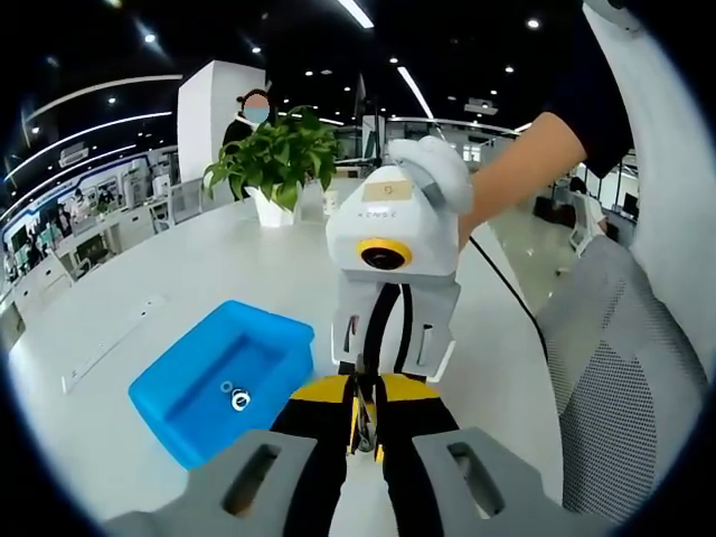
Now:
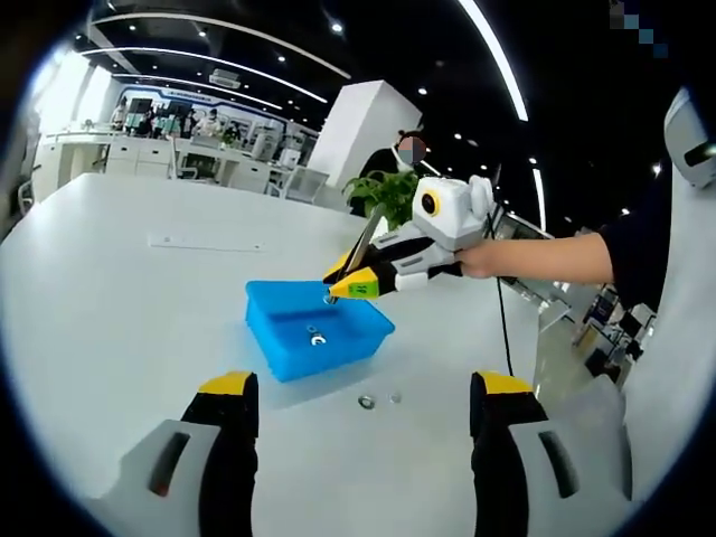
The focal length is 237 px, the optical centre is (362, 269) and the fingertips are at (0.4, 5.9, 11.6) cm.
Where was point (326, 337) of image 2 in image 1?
[246, 388]
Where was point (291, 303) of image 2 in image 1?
[189, 371]
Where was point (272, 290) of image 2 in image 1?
[161, 372]
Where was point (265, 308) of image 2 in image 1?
[161, 404]
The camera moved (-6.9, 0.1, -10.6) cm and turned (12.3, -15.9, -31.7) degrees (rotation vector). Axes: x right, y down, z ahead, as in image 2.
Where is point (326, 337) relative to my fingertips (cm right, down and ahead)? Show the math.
In image 1: (246, 388)
Lens distortion: too large to triangulate
Depth by eye ≈ 31.0 cm
Right of the camera ≈ -4.9 cm
Down from the camera ≈ 9.2 cm
Offset = (right, down, depth) - fingertips = (-4.9, 9.2, 31.0) - (0.4, 5.9, 11.6) = (-5.3, 3.3, 19.4) cm
If I closed now, would that point be between the fingertips? no
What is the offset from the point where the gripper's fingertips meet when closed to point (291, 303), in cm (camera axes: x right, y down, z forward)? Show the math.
In image 1: (189, 371)
Lens distortion: too large to triangulate
Depth by eye ≈ 31.8 cm
Right of the camera ≈ -9.9 cm
Down from the camera ≈ 4.7 cm
Offset = (right, down, depth) - fingertips = (-9.9, 4.7, 31.8) - (0.4, 5.9, 11.6) = (-10.3, -1.2, 20.2) cm
If I closed now, would that point be between the fingertips? no
